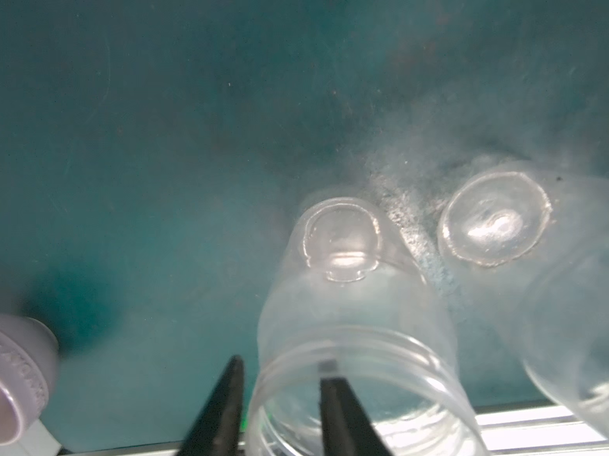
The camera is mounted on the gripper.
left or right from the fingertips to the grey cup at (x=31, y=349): left
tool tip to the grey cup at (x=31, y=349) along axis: 9.9 centimetres
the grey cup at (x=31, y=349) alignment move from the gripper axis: left by 22.2 centimetres and down by 10.9 centimetres
